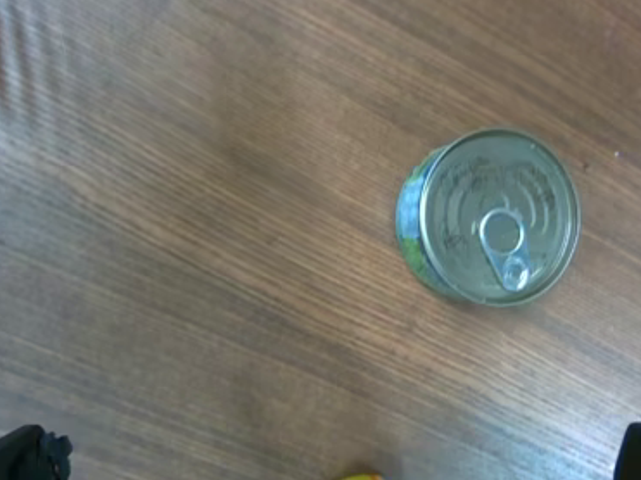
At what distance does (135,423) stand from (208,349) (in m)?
0.04

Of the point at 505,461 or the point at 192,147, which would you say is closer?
the point at 192,147

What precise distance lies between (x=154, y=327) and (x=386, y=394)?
0.11 meters

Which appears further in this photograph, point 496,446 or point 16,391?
point 496,446

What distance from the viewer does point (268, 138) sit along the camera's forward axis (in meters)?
0.25

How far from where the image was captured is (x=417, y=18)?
0.874 ft

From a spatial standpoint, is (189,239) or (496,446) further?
(496,446)

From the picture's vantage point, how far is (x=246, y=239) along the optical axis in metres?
0.25

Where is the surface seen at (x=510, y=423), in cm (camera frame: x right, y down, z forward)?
(9.4, 9.1, 27.0)

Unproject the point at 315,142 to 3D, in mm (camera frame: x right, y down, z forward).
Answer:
(-2, -44, 254)

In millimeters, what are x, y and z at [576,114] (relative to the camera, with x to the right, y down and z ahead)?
(131, -64, 283)

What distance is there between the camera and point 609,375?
0.28 meters

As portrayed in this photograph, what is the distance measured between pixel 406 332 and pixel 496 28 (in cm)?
15.5

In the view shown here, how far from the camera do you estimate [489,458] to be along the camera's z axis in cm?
26.7

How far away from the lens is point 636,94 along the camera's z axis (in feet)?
0.96

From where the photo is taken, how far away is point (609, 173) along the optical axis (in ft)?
0.94

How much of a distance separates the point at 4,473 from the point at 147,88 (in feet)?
0.61

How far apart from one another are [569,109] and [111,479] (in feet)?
0.90

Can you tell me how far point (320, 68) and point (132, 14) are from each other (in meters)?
0.08

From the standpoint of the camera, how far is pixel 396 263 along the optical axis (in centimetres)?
26.0

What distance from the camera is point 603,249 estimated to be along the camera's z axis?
0.932 ft
